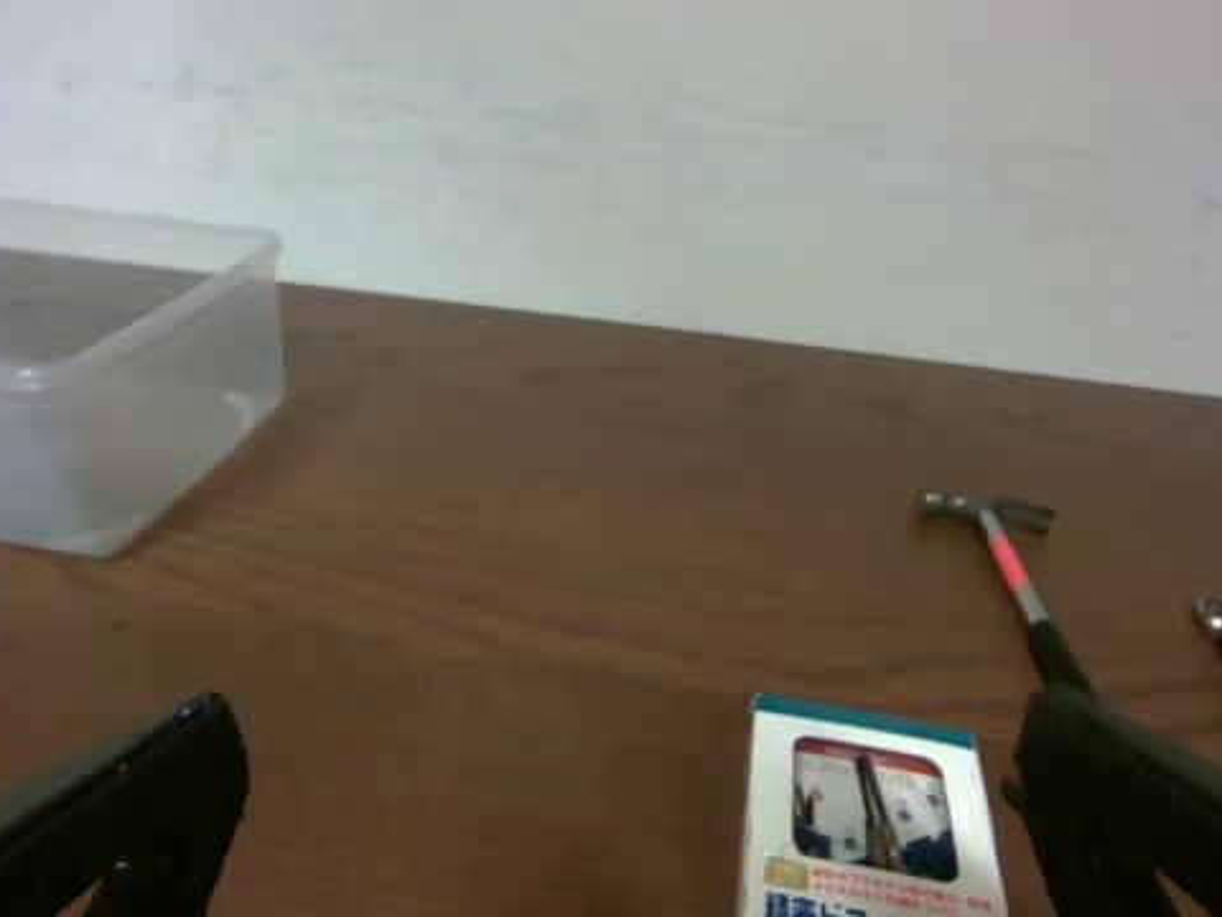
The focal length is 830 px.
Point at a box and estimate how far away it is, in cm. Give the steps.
Position in the image: (866, 793)
Opposite edges: (747, 806), (986, 806)
Apparent size = 986 - 747 = 239 px
True size ≈ 7.7 cm
Distance = focal length × true size / apparent size = 830 × 7.7 / 239 = 26.7 cm
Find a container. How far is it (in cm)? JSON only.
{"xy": [47, 340], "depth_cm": 50.3}
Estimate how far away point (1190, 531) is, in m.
0.436
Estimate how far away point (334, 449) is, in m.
0.450
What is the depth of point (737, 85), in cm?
51.9
